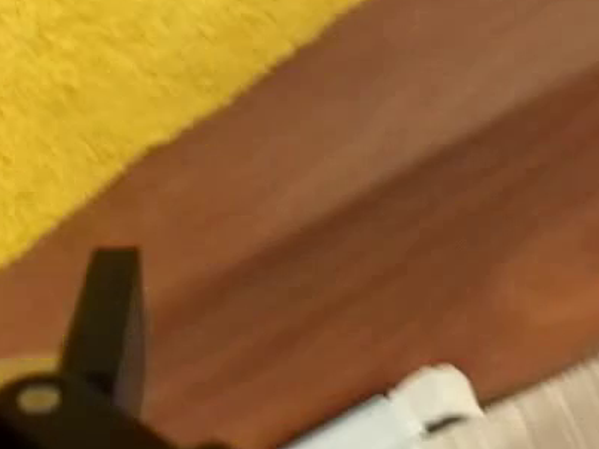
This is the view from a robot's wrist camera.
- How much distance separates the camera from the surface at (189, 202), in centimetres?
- Roughly 32.4 cm.
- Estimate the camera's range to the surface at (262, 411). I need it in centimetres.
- It's about 37.7 cm away.
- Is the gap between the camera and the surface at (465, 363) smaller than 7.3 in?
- No.
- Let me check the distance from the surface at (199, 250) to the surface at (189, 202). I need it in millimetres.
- ~18 mm
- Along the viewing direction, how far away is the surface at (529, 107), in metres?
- Maybe 0.317 m.
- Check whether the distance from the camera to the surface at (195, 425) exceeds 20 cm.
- Yes.
